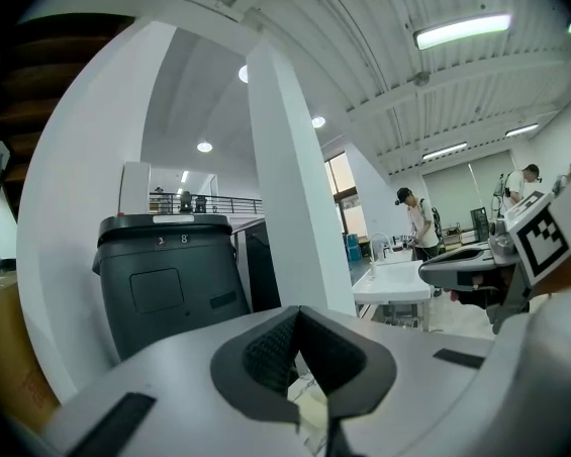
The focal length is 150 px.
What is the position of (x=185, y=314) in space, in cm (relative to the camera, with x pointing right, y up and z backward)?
(-33.8, -28.7, -42.5)

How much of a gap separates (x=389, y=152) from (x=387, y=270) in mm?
3380

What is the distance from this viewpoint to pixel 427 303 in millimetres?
556

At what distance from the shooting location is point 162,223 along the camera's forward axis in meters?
0.404

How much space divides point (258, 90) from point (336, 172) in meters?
5.511

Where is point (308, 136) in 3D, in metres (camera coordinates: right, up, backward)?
(0.100, 0.411, -0.619)

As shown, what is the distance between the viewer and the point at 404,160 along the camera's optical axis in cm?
336.1

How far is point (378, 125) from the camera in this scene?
6.951 ft

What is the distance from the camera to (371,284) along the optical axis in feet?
2.991

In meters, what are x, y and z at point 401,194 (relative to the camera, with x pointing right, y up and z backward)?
(1.580, 0.470, -1.737)

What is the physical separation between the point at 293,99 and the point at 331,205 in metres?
0.561

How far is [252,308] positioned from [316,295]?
23.05 inches

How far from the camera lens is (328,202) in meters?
0.600

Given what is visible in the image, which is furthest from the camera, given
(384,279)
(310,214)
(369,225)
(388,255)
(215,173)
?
(215,173)

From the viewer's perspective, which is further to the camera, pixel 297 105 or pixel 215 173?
pixel 215 173

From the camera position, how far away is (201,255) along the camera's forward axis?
0.532m

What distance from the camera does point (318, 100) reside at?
55.68 inches

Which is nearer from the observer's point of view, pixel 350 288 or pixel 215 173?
pixel 350 288

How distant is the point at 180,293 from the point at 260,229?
1.777 ft

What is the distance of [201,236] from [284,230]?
12.58 inches

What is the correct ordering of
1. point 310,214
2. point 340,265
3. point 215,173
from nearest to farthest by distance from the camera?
point 310,214, point 340,265, point 215,173

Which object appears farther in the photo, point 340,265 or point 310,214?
point 340,265

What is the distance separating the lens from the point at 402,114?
5.918 ft
